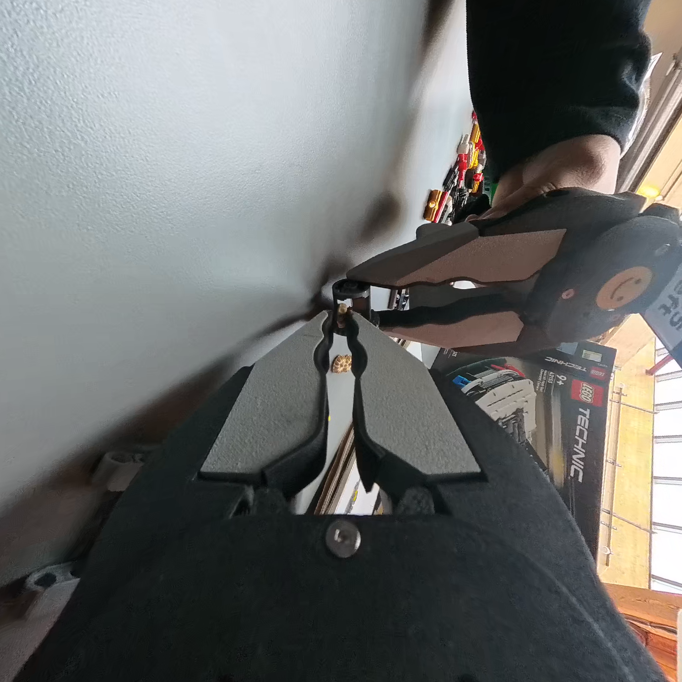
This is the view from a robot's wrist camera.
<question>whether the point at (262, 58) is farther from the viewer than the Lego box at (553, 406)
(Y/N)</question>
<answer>N</answer>
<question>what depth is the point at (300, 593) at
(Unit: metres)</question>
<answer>approx. 0.043 metres</answer>
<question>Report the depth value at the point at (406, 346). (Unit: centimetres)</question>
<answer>approx. 31.1 centimetres</answer>
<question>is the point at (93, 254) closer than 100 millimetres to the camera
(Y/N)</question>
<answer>Y</answer>
